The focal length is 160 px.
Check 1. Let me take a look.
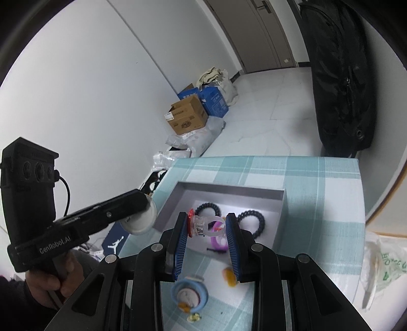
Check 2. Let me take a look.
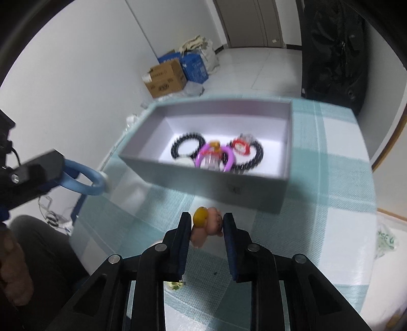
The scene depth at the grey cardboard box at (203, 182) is 134 mm.
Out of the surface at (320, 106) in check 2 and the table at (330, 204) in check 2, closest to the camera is the table at (330, 204) in check 2.
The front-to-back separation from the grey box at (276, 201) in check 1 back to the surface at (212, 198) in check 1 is 74 mm.
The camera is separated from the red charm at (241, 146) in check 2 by 178 mm.
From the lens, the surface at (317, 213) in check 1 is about 179 mm away.
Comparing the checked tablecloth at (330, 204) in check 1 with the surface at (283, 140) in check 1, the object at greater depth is the surface at (283, 140) in check 1.
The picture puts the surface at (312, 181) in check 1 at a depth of 213 mm.
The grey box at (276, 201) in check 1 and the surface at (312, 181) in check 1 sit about 85 mm from each other.
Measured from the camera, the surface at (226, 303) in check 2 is 106 mm away.
